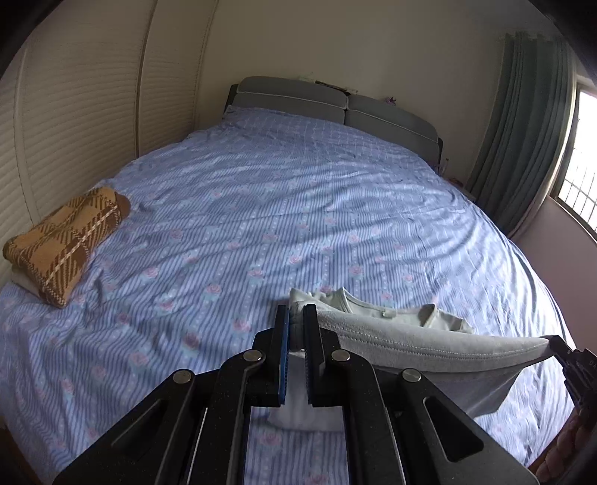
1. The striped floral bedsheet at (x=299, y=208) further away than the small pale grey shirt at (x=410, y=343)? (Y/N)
Y.
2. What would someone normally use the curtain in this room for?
It is normally used to cover the window, blocking light and giving privacy.
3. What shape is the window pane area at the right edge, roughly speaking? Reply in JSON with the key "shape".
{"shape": "four-sided"}
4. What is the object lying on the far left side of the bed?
It is a folded brown and tan checked piece of fabric, like a blanket.
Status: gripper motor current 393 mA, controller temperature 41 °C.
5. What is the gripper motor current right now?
The gripper motor current is 393 mA.
